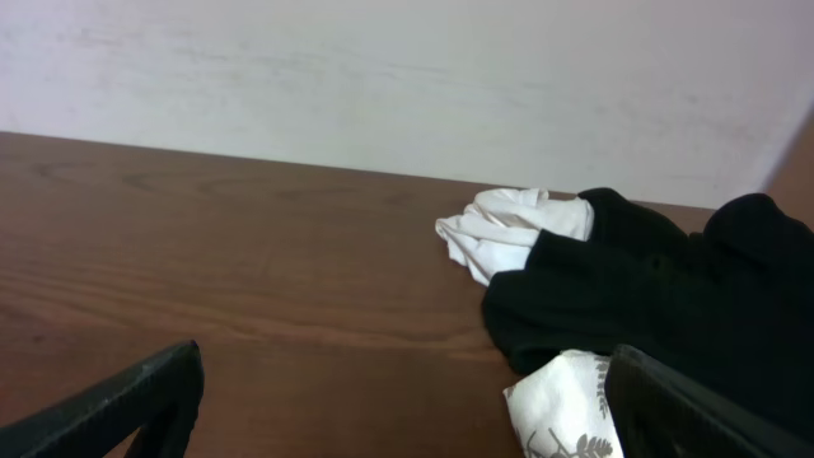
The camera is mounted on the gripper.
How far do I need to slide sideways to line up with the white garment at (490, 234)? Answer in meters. 0.082 meters to the right.
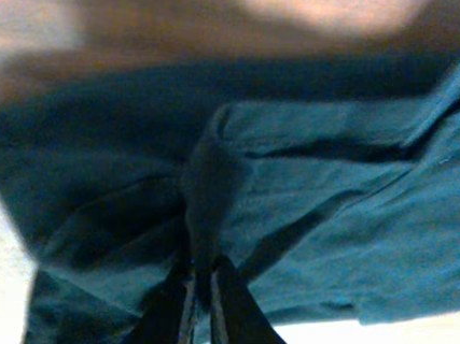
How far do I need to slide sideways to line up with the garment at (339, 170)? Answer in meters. 0.061 meters to the right.
